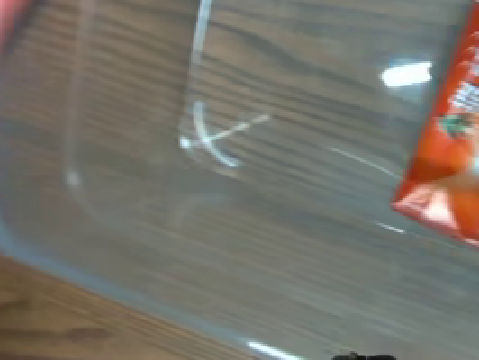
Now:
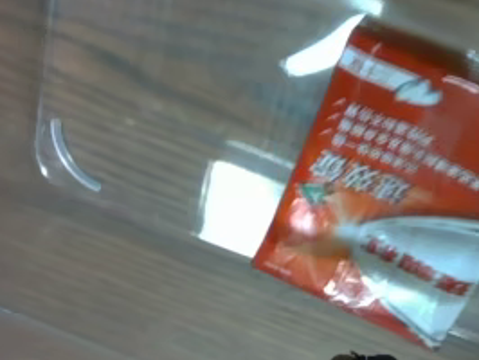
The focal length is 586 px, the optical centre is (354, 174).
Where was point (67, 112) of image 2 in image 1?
[211, 94]
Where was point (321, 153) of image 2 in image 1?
[460, 84]
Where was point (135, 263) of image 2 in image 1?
[264, 239]
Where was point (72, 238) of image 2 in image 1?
[206, 217]
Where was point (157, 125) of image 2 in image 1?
[292, 99]
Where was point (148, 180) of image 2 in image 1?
[281, 154]
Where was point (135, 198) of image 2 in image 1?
[268, 173]
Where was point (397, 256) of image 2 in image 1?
out of view
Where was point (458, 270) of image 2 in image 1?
out of view
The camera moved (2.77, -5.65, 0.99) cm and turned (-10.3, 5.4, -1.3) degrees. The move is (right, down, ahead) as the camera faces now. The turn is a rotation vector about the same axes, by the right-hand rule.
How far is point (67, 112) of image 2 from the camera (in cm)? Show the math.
Same point in image 1: (211, 94)
Lens distortion: small
With the camera's turn undone = (211, 94) rotated by (10.3, -5.4, 1.3) degrees = (146, -26)
Disparity in y = -26 - 112 = -138 px
Pixels from centre = -26 - 174 = -200 px
Depth = (focal length * move down - pixels from centre * move ahead) / disparity = (586 * (-5.65) - (-200) * 0.99) / (-138) = (-3310.9 - (-198)) / (-138) = -3112.9 / (-138) = 22.6 cm
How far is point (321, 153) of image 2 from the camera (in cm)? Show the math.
Same point in image 1: (460, 84)
Lens distortion: small
With the camera's turn undone = (460, 84) rotated by (10.3, -5.4, 1.3) degrees = (410, -24)
Disparity in y = -24 - 153 = -177 px
Pixels from centre = -24 - 174 = -198 px
Depth = (focal length * move down - pixels from centre * move ahead) / disparity = (586 * (-5.65) - (-198) * 0.99) / (-177) = (-3310.9 - (-196.02)) / (-177) = -3114.88 / (-177) = 17.6 cm
